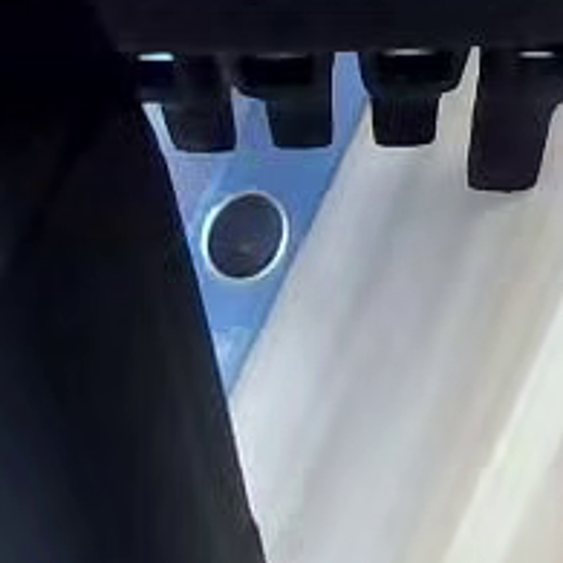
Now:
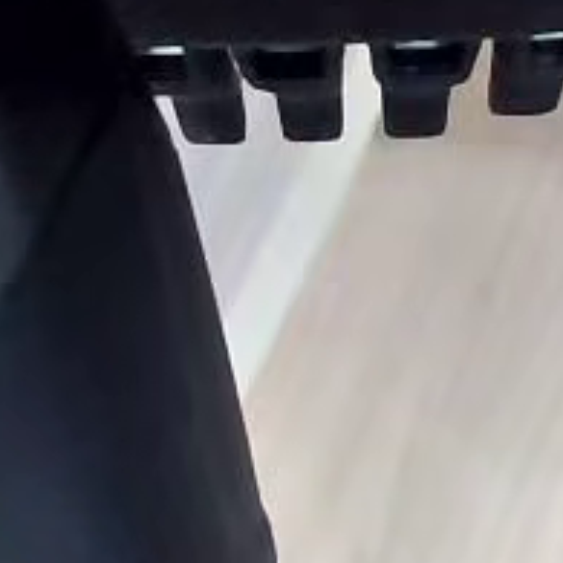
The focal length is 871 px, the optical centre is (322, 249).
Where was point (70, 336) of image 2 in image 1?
on the gripper
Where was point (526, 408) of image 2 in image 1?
out of view
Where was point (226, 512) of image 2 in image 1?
on the gripper
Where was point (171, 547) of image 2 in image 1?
on the gripper
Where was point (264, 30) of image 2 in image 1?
on the gripper
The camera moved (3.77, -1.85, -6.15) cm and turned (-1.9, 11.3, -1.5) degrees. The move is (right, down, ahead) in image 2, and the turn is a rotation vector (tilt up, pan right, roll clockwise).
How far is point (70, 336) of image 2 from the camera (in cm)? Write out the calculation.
Match in image 1: it moves with the camera, so can't triangulate
Depth ≈ 5.4 cm
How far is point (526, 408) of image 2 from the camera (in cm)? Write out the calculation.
Match in image 1: out of view, so can't triangulate
Depth ≈ 51.8 cm
